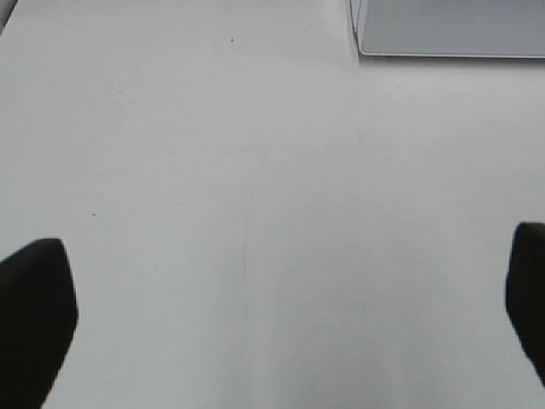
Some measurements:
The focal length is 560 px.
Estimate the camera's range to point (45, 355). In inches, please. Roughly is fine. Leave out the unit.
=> 4
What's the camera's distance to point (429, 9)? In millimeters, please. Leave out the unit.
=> 473
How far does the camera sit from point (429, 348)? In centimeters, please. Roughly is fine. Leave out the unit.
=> 37
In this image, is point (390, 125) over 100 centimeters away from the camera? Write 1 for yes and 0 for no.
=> 0
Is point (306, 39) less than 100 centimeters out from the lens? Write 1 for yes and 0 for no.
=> 1
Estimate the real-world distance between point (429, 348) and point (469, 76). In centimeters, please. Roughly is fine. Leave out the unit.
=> 28
